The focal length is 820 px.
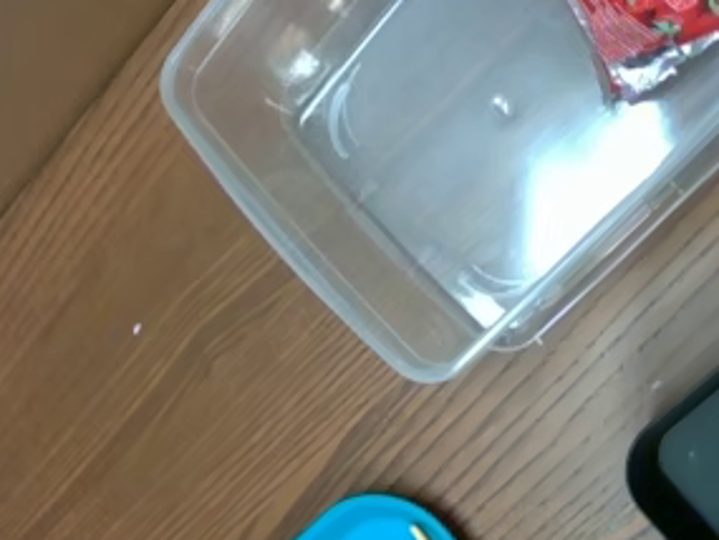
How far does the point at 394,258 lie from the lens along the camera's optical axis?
0.427 metres

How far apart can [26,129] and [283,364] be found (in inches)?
8.21

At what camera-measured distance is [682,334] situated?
370 mm

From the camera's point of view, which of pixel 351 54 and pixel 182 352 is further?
pixel 182 352

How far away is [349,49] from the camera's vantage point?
43.5 centimetres

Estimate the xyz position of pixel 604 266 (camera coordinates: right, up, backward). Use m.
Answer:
(0.118, 0.002, -0.386)

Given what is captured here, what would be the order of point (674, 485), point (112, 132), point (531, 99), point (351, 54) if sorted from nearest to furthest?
point (674, 485), point (531, 99), point (351, 54), point (112, 132)

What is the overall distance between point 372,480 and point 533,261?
14.5cm

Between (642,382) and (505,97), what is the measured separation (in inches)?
6.07

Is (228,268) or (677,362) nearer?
(677,362)

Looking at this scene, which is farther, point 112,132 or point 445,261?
point 112,132

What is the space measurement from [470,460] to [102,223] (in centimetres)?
26.7

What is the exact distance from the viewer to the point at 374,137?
0.434 m

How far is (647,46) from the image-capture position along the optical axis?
13.95 inches

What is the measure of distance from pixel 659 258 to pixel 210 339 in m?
0.253

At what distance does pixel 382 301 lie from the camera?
40.6cm

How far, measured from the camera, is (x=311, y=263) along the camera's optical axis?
0.336m

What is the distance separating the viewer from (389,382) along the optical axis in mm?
432

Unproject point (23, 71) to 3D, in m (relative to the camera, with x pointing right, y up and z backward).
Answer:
(-0.180, 0.107, -0.466)

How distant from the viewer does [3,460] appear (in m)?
0.544

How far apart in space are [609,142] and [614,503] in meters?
0.173

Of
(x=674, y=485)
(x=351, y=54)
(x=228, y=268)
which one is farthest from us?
(x=228, y=268)

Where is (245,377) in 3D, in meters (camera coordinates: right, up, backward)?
(-0.063, -0.061, -0.469)
